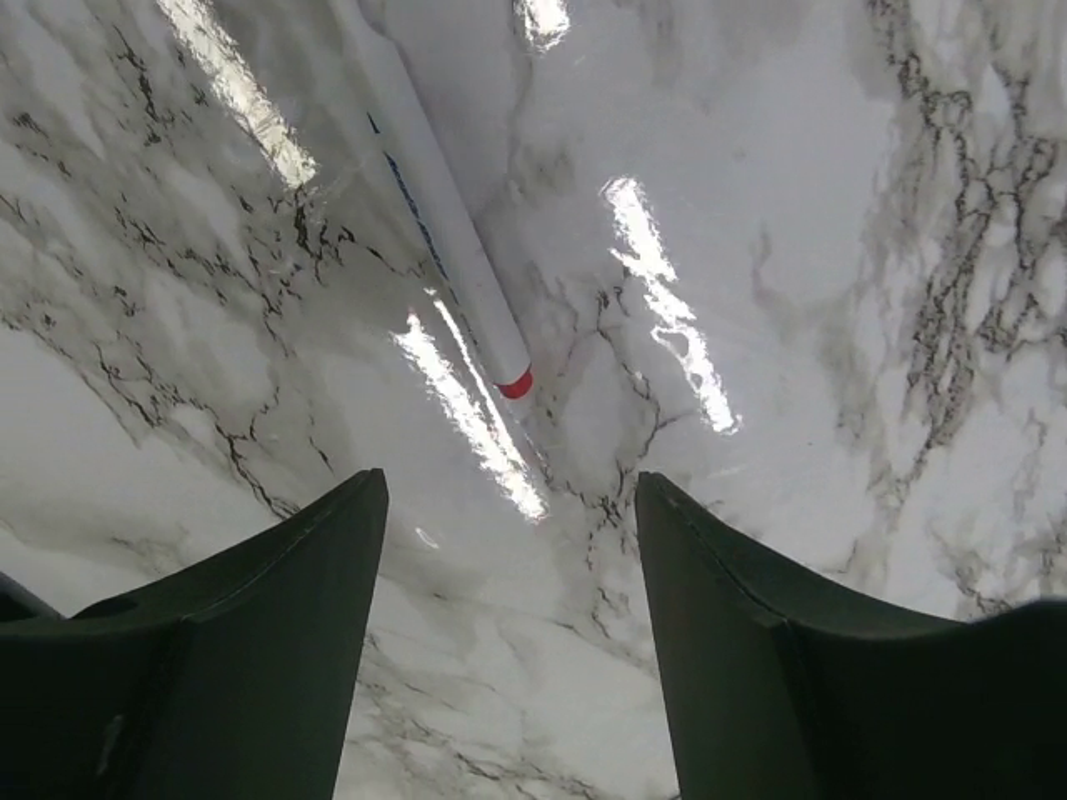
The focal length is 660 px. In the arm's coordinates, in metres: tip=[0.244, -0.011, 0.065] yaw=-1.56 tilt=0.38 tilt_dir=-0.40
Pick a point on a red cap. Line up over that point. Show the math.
Red cap: pixel (517, 390)
Where the gripper would land: (489, 385)
Offset right in the image: about 0.008 m
Offset up in the image: about -0.002 m
Image right, in the arm's axes = (cos(yaw), sin(yaw)) = (cos(-1.56), sin(-1.56)) = (0.011, -1.000)
Image up, in the arm's axes = (-sin(yaw), cos(yaw)) = (1.000, 0.011)
Move = offset right * image right + offset up * image up = 0.008 * (0.011, -1.000) + (-0.002) * (1.000, 0.011) = (-0.002, -0.008) m
Target = tip + move = (0.244, -0.011) + (-0.002, -0.008) = (0.242, -0.019) m
Length of the move = sqrt((-0.002)^2 + (-0.008)^2) = 0.008 m
Lined up already (within 0.02 m)? 0.008 < 0.02, so yes
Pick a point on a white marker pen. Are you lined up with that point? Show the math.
White marker pen: pixel (397, 117)
Where the gripper would land: (489, 385)
Offset right in the image: about -0.018 m
Offset up in the image: about 0.074 m
Image right, in the arm's axes = (cos(yaw), sin(yaw)) = (cos(-1.56), sin(-1.56)) = (0.011, -1.000)
Image up, in the arm's axes = (-sin(yaw), cos(yaw)) = (1.000, 0.011)
Move = offset right * image right + offset up * image up = -0.018 * (0.011, -1.000) + 0.074 * (1.000, 0.011) = (0.074, 0.019) m
Target = tip + move = (0.244, -0.011) + (0.074, 0.019) = (0.318, 0.008) m
Length of the move = sqrt(0.074^2 + 0.019^2) = 0.076 m
Lined up (within 0.02 m)? 0.076 >= 0.02, so no
